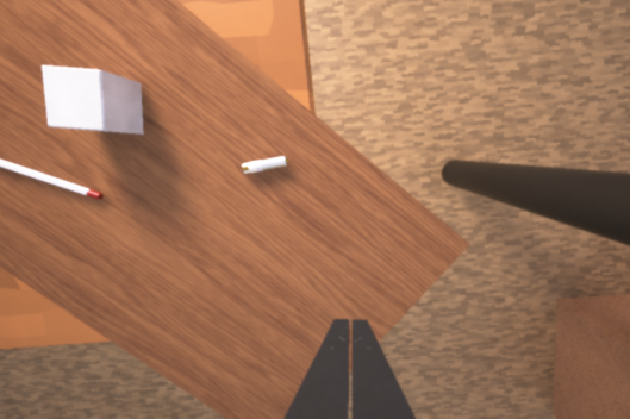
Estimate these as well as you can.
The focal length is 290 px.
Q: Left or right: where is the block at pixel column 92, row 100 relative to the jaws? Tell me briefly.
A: Left, no doubt.
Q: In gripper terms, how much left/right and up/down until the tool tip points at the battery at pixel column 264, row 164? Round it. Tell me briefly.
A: 9 centimeters left and 6 centimeters up, roughly.
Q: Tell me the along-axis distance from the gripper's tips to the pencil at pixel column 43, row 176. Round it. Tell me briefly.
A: Approximately 19 centimeters.
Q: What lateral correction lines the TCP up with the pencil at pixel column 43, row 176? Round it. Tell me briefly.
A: 32 centimeters left, approximately.
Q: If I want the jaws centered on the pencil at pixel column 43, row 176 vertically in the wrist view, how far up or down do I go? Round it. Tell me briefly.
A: 5 centimeters up relative to the gripper axis.
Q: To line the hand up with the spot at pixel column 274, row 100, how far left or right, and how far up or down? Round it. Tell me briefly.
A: Move the gripper 8 centimeters left and 12 centimeters up.
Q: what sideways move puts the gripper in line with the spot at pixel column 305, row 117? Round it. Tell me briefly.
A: Roughly 5 centimeters left.
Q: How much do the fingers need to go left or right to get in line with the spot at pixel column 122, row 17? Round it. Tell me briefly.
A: Best guess: 22 centimeters left.
